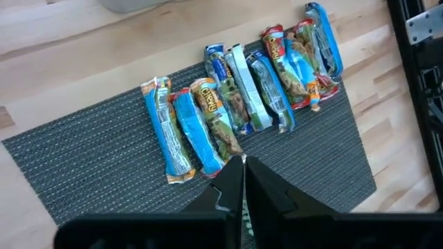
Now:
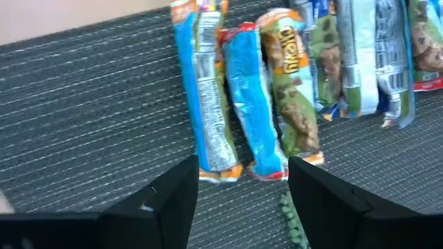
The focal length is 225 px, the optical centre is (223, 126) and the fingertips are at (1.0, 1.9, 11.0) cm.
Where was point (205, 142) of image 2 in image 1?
[170, 158]
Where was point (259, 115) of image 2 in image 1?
[200, 137]
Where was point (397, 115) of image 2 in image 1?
[285, 125]
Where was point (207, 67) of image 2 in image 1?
[165, 116]
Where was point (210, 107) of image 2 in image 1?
[170, 137]
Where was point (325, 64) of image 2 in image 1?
[233, 103]
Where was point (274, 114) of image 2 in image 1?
[211, 136]
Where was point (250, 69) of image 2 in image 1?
[190, 113]
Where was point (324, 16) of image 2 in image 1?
[225, 79]
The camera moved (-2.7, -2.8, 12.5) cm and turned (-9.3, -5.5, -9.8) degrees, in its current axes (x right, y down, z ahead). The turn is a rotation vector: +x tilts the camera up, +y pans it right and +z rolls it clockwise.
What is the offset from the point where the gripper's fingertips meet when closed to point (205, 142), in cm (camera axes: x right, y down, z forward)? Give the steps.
In image 1: (170, 158)
Lens distortion: small
Without the rotation = (170, 158) rotated by (9.3, 5.5, 9.8) degrees = (191, 114)
Disparity in y = 114 - 142 = -28 px
Pixels from centre = 114 - 126 = -12 px
Depth = (focal length × move down - pixels from centre × move ahead) / disparity = (225 × (-2.8) - (-12) × 12.5) / (-28) = (-630 - (-150)) / (-28) = -480 / (-28) = 17.1 cm
Right of the camera = (x - centre x) × depth / focal length = (205 - 223) × 17.1 / 225 = -1.4 cm
Down from the camera = (y - centre y) × depth / focal length = (142 - 126) × 17.1 / 225 = 1.2 cm
Offset = (right, down, depth) - fingertips = (-1.4, 1.2, 17.1) - (1.0, 1.9, 11.0) = (-2.4, -0.7, 6.1) cm
Is that point where the fingertips would close? no
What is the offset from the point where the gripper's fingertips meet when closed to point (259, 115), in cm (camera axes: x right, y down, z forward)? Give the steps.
In image 1: (200, 137)
Lens distortion: small
Without the rotation = (200, 137) rotated by (9.3, 5.5, 9.8) degrees = (223, 98)
Disparity in x = 223 - 259 = -36 px
Pixels from centre = 223 - 223 = 0 px
Depth = (focal length × move right - pixels from centre × move ahead) / disparity = (225 × (-2.7) - 0 × 12.5) / (-36) = (-607.5 - 0) / (-36) = -607.5 / (-36) = 16.9 cm
Right of the camera = (x - centre x) × depth / focal length = (259 - 223) × 16.9 / 225 = 2.7 cm
Down from the camera = (y - centre y) × depth / focal length = (115 - 126) × 16.9 / 225 = -0.8 cm
Offset = (right, down, depth) - fingertips = (2.7, -0.8, 16.9) - (1.0, 1.9, 11.0) = (1.7, -2.7, 5.9) cm
Is that point where the fingertips would close? no
